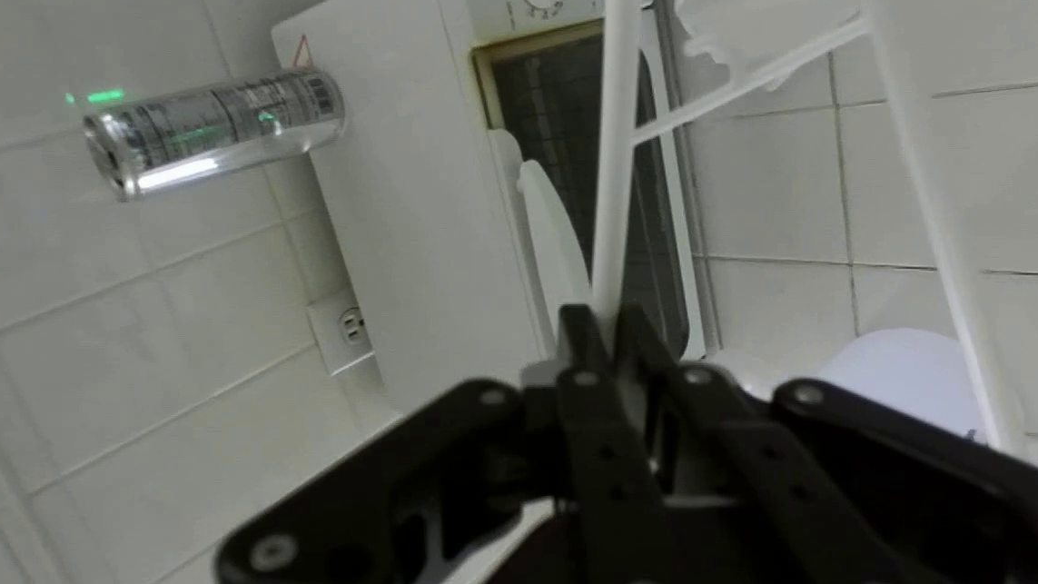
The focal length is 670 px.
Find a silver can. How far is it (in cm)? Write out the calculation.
Position in the image: (186, 136)
Edge pixels: (95, 160), (341, 98)
Span in the image = sqrt((341 - 95)^2 + (160 - 98)^2) = 254 px
Physical span: about 16.1 cm
Depth = focal length * physical span / span in the image = 670 * 16.1 / 254 = 42.5 cm
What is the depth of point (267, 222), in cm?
56.5
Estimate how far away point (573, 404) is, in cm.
11.8
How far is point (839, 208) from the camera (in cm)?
45.8
